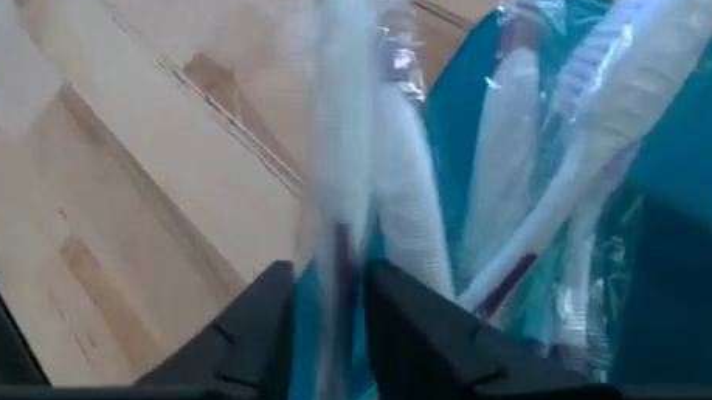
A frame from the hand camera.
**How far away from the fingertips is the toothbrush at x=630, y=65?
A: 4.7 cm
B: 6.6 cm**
B

